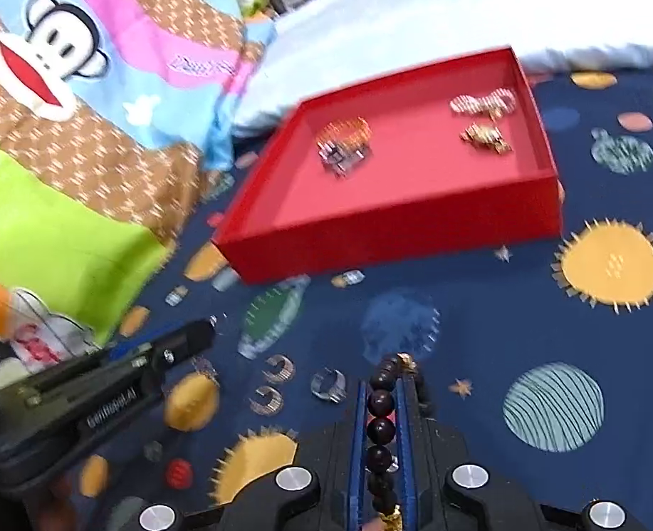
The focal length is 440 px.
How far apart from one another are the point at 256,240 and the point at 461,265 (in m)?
0.140

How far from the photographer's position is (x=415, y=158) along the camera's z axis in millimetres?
375

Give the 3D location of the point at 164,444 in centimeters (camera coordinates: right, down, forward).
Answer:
(-11.3, 11.9, 27.0)

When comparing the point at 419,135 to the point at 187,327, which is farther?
the point at 419,135

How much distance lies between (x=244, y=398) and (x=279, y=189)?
209 millimetres

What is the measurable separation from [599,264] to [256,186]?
0.912ft

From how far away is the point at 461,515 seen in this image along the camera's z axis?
2.67 inches

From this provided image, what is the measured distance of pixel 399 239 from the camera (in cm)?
27.8

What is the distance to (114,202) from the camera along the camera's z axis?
0.471m

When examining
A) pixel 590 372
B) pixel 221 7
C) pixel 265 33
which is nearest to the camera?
pixel 590 372

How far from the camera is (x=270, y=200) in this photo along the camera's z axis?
39.4 centimetres

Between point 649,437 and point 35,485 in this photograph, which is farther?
point 649,437

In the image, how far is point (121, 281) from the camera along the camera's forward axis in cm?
43.4

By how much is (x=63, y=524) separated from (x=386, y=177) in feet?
1.117

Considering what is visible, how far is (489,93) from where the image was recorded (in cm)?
40.5

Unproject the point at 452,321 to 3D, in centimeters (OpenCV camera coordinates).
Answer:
(7.1, 3.2, 24.2)

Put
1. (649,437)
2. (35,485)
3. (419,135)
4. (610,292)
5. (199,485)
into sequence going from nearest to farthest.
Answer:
(35,485) → (649,437) → (610,292) → (199,485) → (419,135)

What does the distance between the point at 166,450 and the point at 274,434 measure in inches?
3.42

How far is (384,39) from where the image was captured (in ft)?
1.822

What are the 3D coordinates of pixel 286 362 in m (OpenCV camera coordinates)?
(-0.026, 0.061, 0.275)

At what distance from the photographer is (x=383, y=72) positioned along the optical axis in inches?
18.33

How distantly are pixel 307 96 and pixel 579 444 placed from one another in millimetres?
462

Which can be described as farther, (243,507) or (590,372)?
(590,372)
